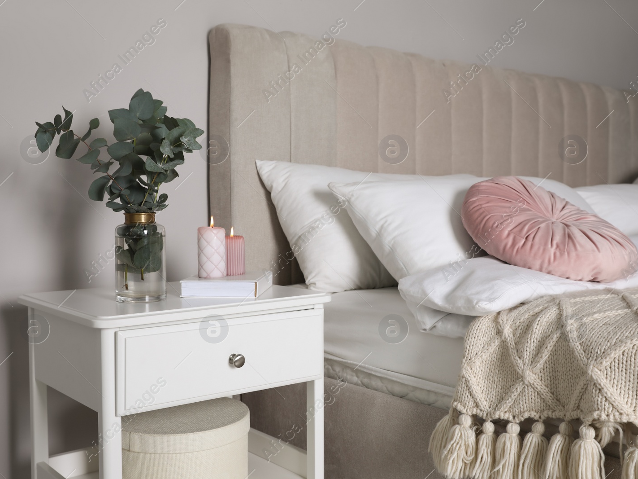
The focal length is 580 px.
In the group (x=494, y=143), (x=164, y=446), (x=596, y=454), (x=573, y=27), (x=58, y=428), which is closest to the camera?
(x=596, y=454)

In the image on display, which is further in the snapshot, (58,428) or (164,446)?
(58,428)

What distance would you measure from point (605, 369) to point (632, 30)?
2.67 meters

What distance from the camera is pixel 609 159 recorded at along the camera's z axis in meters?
2.67

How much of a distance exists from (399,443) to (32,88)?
1177 millimetres

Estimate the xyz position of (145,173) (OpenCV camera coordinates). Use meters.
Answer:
(-0.36, -0.14, 1.18)

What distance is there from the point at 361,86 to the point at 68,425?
4.19ft

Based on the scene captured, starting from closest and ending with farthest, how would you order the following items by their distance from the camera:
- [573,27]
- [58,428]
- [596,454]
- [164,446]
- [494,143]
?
1. [596,454]
2. [164,446]
3. [58,428]
4. [494,143]
5. [573,27]

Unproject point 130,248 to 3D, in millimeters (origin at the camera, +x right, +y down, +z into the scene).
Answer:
(-366, 16, 1108)

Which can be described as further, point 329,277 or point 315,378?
point 329,277

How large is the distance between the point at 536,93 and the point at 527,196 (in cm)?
116

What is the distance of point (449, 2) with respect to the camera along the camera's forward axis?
2233 millimetres

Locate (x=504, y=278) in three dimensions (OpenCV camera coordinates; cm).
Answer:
(35, 7, 109)

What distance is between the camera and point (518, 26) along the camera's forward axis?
249 centimetres

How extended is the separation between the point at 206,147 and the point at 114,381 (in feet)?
2.65

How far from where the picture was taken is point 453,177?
1.66 meters

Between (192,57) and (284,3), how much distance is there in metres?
0.39

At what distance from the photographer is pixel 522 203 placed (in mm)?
1354

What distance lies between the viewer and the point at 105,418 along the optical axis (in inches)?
38.1

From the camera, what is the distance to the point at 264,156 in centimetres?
164

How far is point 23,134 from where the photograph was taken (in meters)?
1.35

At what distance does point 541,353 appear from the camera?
95 centimetres

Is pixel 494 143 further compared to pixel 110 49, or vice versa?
pixel 494 143
